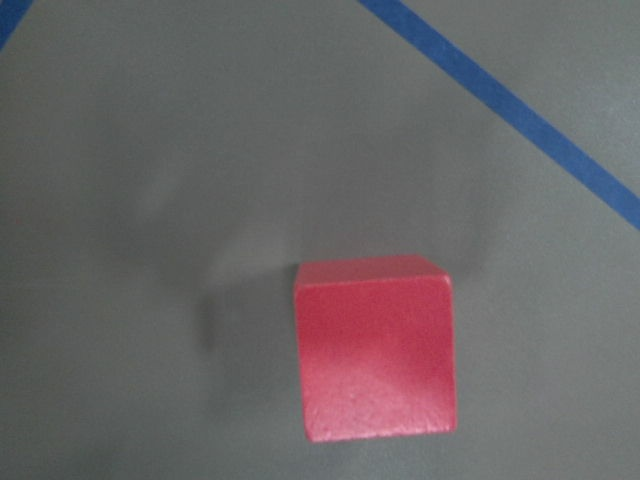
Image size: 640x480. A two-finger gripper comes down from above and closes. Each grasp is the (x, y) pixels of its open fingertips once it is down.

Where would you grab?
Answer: [[271, 335], [461, 327]]

